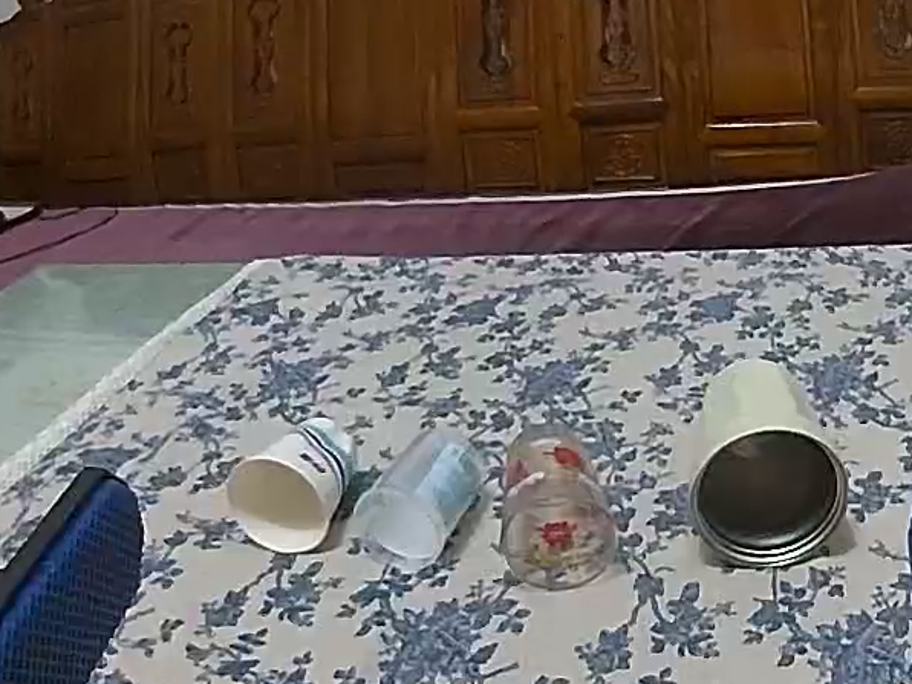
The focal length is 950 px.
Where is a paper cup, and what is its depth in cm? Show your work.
Location: (286, 495)
Edge pixels: (270, 444), (327, 531)
Apparent span = √((327 − 270)² + (531 − 444)²) = 104 px
Physical span ≈ 6.5 cm
Depth = focal length × physical span ÷ apparent span = 950 × 6.5 ÷ 104 = 59.4 cm
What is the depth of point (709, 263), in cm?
96.3
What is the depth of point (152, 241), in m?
1.645
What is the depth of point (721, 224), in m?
1.392
